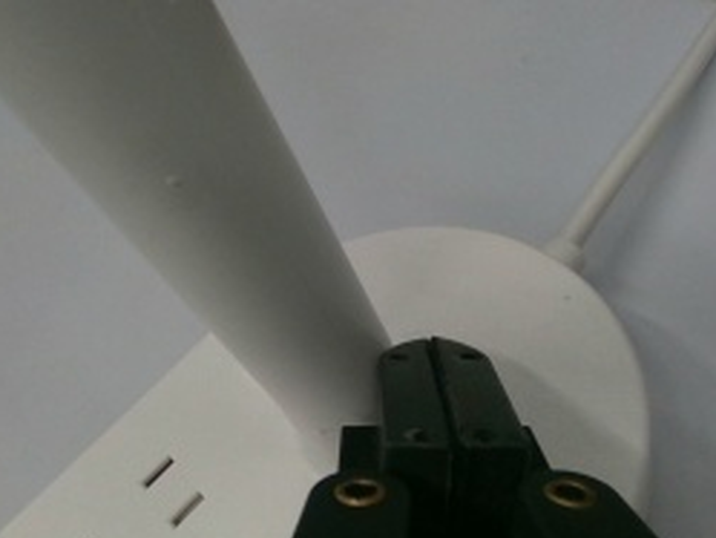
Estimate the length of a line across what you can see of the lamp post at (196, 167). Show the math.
True size: about 2.0 cm
Edge pixels: (124, 231), (267, 106)
Size in the image = sqrt((267 - 124)^2 + (231 - 106)^2) = 190 px
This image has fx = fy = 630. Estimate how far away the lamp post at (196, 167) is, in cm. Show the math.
Depth = focal length * true size / size in the image = 630 * 2.0 / 190 = 6.6 cm
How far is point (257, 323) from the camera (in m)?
0.079
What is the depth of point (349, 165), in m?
0.214
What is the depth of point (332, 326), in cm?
8.2
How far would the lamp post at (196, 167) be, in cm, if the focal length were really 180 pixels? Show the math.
Depth = focal length * true size / size in the image = 180 * 2.0 / 190 = 1.9 cm
